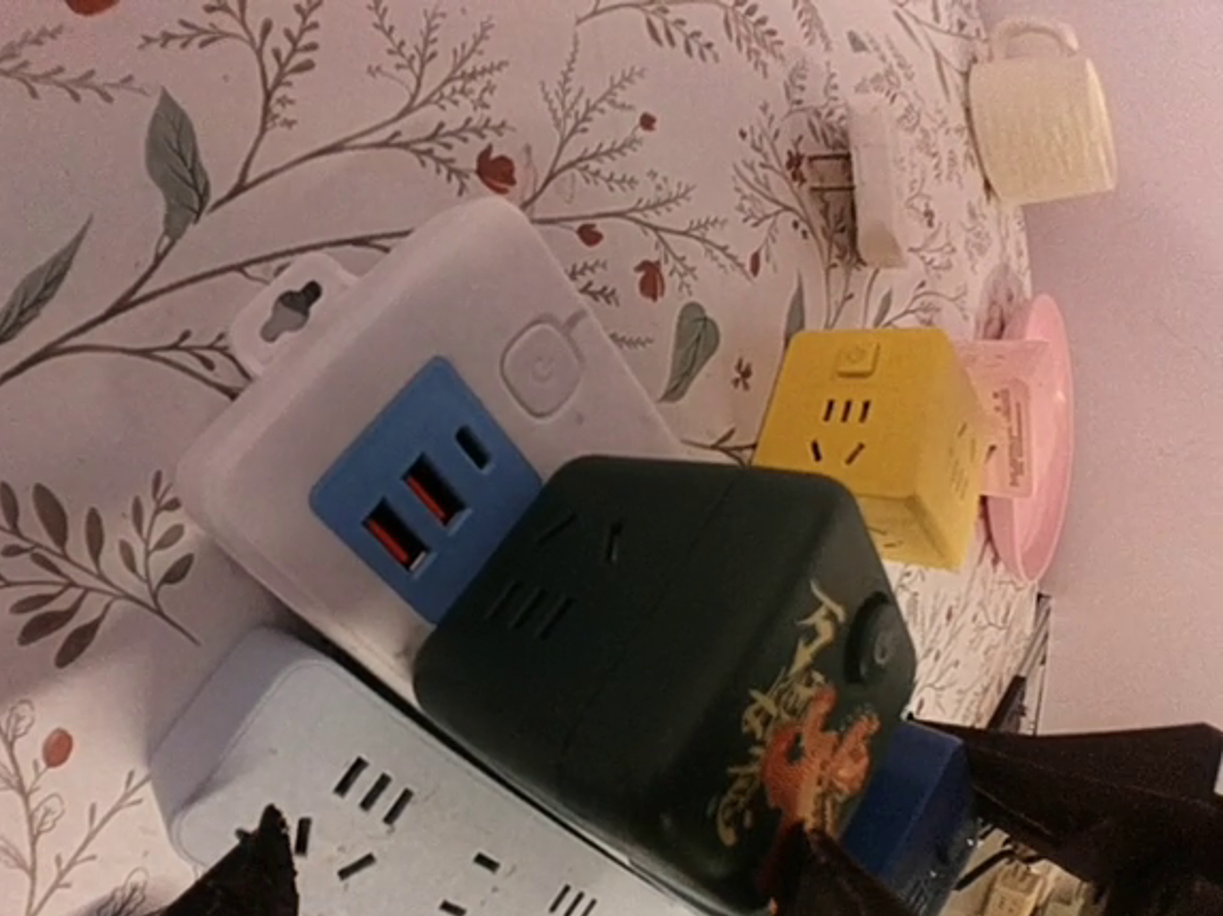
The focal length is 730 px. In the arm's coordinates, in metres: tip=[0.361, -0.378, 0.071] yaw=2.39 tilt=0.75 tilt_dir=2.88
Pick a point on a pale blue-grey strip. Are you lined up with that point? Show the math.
Pale blue-grey strip: at (432, 833)
Spot straight below the gripper: (398, 769)
Error right in the image ≈ 0.007 m
Error up in the image ≈ -0.016 m
Image right, in the arm's axes = (cos(yaw), sin(yaw)) = (cos(2.39), sin(2.39)) = (-0.731, 0.683)
Image up, in the arm's axes = (-sin(yaw), cos(yaw)) = (-0.683, -0.731)
Move = error right × image right + error up × image up = 0.007 × (-0.731, 0.683) + (-0.016) × (-0.683, -0.731) = (0.006, 0.016) m
New position = tip + move = (0.361, -0.378) + (0.006, 0.016) = (0.367, -0.362) m
Distance to move = √(0.006² + 0.016²) = 0.017 m
Lined up (within 0.02 m)? 0.017 < 0.02, so yes
